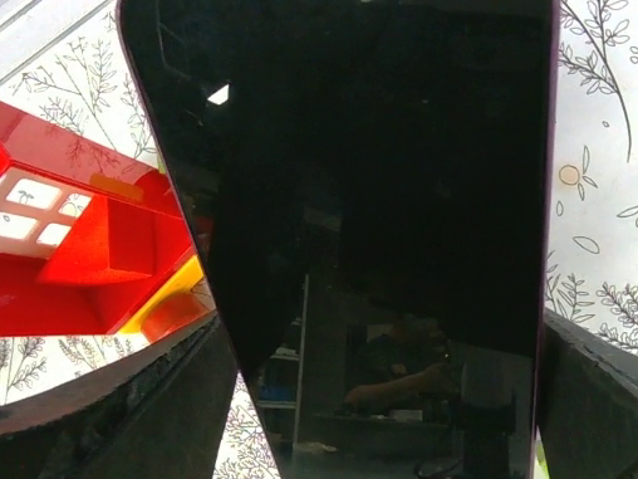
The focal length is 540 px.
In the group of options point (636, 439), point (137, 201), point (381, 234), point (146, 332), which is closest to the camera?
point (636, 439)

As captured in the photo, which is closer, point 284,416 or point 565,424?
point 565,424

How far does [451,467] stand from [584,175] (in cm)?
13.7

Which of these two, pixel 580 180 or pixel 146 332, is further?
pixel 146 332

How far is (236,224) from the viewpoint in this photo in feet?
0.352

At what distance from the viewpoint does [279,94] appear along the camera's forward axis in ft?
0.298

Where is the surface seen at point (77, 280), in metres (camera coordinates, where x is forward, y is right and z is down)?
(0.218, -0.091, 0.016)

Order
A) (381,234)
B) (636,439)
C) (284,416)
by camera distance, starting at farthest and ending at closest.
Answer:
1. (284,416)
2. (381,234)
3. (636,439)

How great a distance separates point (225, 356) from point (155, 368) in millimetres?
41

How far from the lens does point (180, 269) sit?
0.755 feet

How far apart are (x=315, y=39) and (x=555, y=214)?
16.4 centimetres

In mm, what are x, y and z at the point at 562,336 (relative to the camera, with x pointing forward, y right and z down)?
(112, 53, 21)

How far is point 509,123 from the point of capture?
3.31 inches

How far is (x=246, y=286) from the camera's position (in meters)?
0.116

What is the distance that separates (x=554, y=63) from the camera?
0.258 ft

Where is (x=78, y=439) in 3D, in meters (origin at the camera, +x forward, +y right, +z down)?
(0.076, -0.032, 0.027)

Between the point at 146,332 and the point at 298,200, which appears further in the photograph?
the point at 146,332

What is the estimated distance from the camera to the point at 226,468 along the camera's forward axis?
24.6cm

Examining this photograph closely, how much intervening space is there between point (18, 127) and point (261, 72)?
0.096 meters

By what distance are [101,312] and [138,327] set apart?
0.73 inches

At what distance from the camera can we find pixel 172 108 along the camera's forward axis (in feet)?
0.318

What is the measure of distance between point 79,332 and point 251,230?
138 mm

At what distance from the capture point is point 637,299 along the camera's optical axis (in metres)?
0.201
